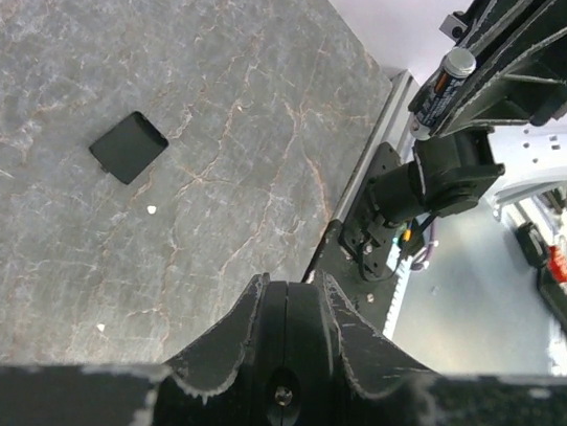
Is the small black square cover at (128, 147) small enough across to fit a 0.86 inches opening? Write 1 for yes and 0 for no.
0
